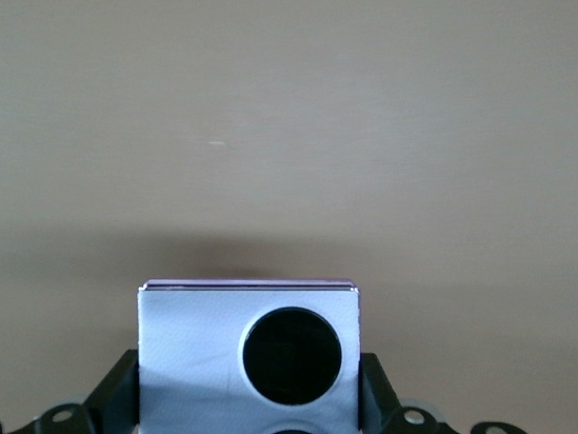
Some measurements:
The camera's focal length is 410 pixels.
Prompt: For this image, determine the depth of pixel (53, 163). Roughly is fine.
Response: 234 millimetres

Prompt: What's the distance from my viewpoint to pixel (424, 151)? Roughly is fine.
Response: 247 millimetres

Prompt: From the camera, how far is pixel (323, 235)? Roughly is fine.
Response: 248 millimetres

Prompt: How far is pixel (356, 248) from where the picture was taken? Roughly is fine.
Response: 249 millimetres

Prompt: If I'm looking through this camera, how far away is pixel (339, 186)? Roughly is fine.
Response: 246 millimetres

Prompt: distance pixel (53, 163) and pixel (424, 151)
Roughly is fine.
Response: 221 millimetres

